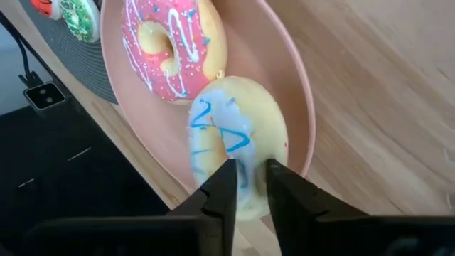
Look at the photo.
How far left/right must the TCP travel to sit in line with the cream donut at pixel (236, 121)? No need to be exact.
Centering the tool tip on the cream donut at pixel (236, 121) calls for a sideways translation of 1 cm left.
